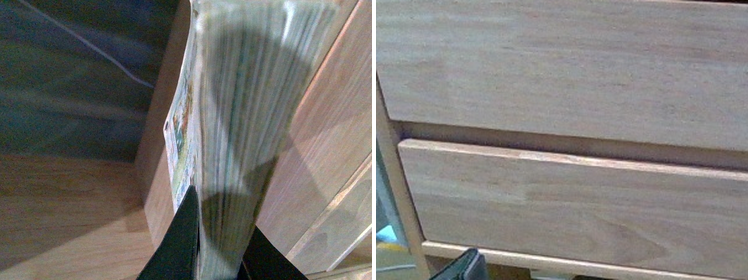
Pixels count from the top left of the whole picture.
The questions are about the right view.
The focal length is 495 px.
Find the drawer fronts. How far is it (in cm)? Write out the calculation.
Pixel: (674, 75)
Edge pixels: (688, 146), (696, 1)
Apparent size = √((696 − 688)² + (146 − 1)²) = 145 px
Actual size ≈ 12.7 cm
Distance = focal length × actual size ÷ apparent size = 495 × 12.7 ÷ 145 = 43.4 cm
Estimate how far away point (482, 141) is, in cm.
49.5
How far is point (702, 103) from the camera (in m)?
0.42
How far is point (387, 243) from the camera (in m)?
1.23
